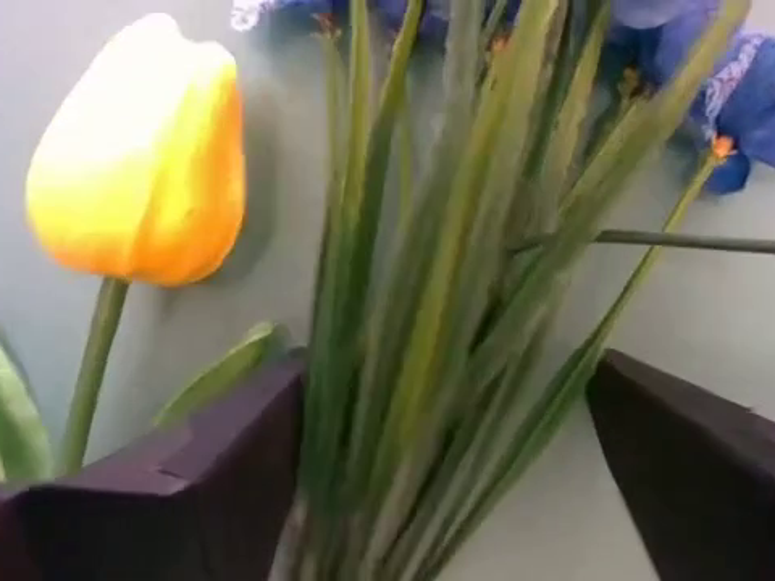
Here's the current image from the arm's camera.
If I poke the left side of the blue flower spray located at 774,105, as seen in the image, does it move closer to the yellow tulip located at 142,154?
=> no
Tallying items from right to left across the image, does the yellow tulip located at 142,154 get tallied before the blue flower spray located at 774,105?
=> no
